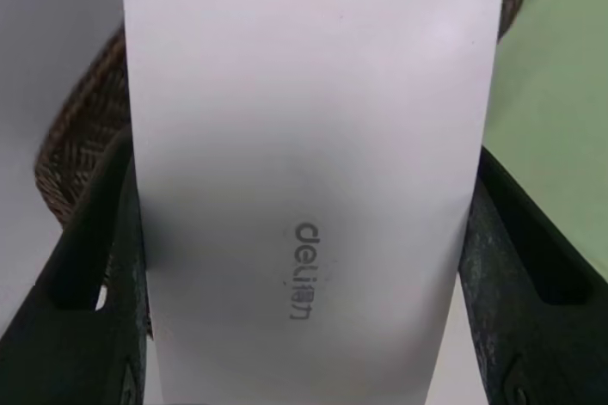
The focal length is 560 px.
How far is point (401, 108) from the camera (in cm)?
10.1
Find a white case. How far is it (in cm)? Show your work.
Location: (307, 147)
Edge pixels: (134, 164), (477, 164)
Size in pixels = 477 − 134 = 343 px
Actual size ≈ 6.5 cm
Depth = focal length × actual size ÷ size in pixels = 560 × 6.5 ÷ 343 = 10.6 cm
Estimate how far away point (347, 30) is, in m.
0.096
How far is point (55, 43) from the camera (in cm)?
34.9
